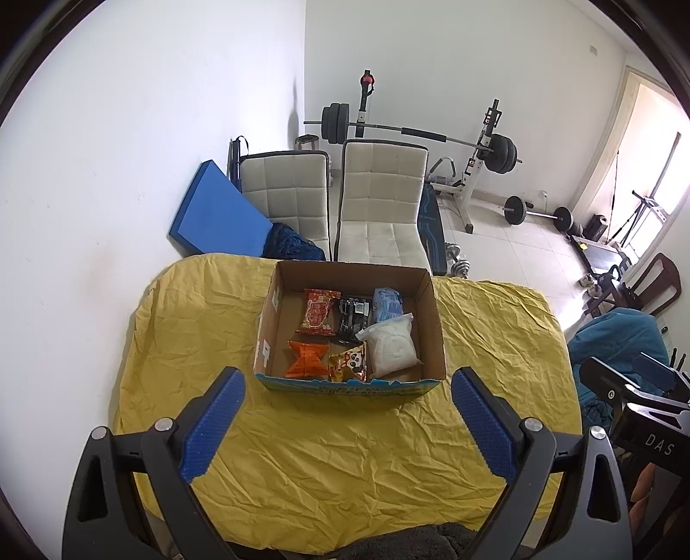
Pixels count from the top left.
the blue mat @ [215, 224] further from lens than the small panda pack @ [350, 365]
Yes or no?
Yes
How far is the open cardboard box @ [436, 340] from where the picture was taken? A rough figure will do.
Roughly 48 centimeters
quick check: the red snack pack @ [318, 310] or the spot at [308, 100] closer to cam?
The red snack pack @ [318, 310]
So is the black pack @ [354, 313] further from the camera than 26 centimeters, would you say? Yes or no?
Yes
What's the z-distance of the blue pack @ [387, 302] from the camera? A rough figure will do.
Roughly 57 centimeters
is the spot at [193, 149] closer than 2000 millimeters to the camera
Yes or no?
Yes
